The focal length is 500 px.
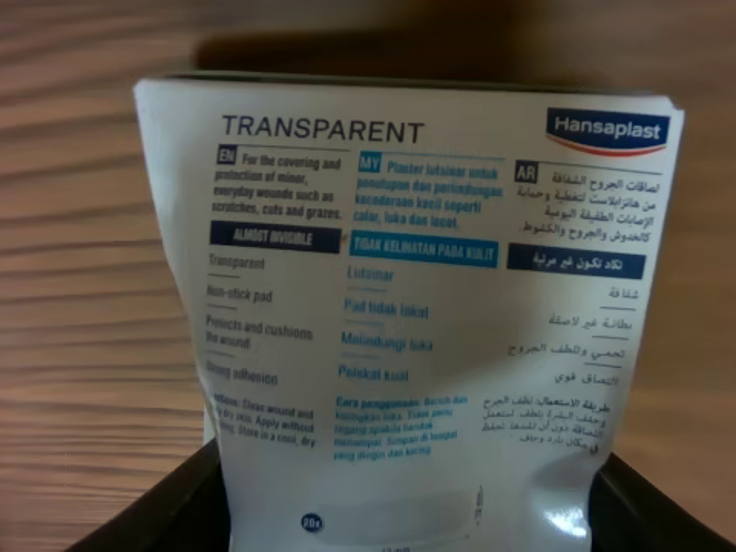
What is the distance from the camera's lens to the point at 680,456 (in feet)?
0.463

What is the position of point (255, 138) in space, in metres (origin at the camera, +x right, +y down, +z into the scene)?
(-0.015, -0.019, 0.070)

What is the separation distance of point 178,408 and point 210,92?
10.6cm

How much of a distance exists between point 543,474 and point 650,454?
0.093m

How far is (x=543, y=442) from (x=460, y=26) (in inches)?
2.75

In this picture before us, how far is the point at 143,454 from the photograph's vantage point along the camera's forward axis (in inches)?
6.40

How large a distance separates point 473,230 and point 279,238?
0.087 ft

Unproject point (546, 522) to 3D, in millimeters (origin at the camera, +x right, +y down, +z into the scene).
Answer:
(28, 38, 75)

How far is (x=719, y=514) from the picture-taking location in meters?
0.155

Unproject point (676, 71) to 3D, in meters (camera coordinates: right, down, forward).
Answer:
(0.056, -0.037, 0.085)

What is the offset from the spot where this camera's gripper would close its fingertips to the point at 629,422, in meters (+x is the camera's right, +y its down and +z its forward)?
(0.067, 0.007, 0.040)

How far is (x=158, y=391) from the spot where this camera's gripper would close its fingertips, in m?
0.083

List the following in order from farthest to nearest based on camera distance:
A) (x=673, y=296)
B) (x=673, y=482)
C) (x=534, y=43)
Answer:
(x=673, y=482) → (x=673, y=296) → (x=534, y=43)

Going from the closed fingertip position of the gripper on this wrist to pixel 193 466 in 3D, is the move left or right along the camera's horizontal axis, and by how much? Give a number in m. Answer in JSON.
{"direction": "left", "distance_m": 0.032}

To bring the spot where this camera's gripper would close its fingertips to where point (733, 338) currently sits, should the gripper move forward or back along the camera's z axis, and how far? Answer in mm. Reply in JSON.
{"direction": "forward", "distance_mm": 21}

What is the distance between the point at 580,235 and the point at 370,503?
5.0 cm

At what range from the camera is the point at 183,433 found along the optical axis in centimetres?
15.5

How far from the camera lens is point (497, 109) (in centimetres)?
6.4

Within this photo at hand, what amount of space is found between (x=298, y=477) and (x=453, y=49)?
0.076m

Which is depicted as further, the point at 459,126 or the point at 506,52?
the point at 506,52

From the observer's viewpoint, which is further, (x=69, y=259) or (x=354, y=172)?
(x=69, y=259)

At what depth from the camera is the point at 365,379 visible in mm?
71

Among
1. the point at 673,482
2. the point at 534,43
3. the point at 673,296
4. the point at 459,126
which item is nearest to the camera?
the point at 459,126

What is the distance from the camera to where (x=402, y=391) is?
0.233ft

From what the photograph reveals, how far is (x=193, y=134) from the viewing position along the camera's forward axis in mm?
72

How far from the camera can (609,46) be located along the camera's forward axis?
84 mm
